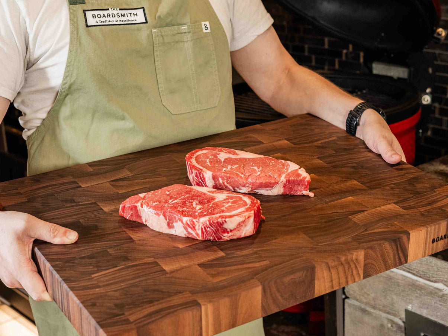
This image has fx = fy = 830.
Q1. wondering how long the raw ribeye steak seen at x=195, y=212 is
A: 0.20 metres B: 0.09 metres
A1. A

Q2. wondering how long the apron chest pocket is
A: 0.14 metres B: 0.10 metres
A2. A

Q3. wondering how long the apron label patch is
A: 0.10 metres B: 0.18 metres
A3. A

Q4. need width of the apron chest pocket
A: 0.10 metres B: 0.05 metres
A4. A

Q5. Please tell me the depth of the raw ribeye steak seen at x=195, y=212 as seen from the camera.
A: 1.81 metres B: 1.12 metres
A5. B

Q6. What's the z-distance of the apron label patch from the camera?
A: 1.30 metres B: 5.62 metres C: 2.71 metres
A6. A

